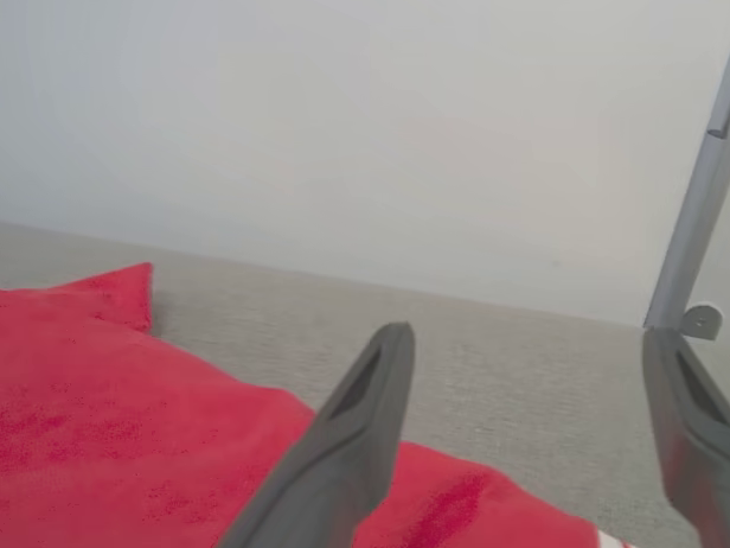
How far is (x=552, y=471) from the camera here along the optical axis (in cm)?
27.1

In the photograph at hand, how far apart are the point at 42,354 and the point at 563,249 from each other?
1.354 ft

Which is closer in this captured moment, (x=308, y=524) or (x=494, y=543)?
(x=308, y=524)

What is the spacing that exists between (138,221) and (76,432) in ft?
1.407

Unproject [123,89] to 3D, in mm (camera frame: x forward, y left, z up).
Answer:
(572, 207, 164)

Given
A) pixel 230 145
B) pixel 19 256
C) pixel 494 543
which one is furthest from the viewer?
pixel 230 145

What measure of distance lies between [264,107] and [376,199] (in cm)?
12.4

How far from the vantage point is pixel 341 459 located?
0.260ft

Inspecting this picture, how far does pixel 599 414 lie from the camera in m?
0.299

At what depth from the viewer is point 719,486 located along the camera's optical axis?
0.067 meters

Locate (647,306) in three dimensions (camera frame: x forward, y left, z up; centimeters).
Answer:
(54.4, -27.8, -3.5)

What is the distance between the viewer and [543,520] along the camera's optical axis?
192 mm

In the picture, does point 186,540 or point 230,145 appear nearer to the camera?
point 186,540

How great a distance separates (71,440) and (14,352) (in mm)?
54

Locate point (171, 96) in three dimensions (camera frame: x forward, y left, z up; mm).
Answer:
(562, 166, 157)

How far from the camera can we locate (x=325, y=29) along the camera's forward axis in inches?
19.14

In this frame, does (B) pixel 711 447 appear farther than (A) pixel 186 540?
No

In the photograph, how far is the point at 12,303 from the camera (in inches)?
11.65

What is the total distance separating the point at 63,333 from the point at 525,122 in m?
0.357

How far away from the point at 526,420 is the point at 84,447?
188 millimetres

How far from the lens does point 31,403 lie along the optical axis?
24.8 cm

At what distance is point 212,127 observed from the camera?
0.568 meters

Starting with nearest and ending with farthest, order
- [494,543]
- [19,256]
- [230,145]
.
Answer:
[494,543], [19,256], [230,145]
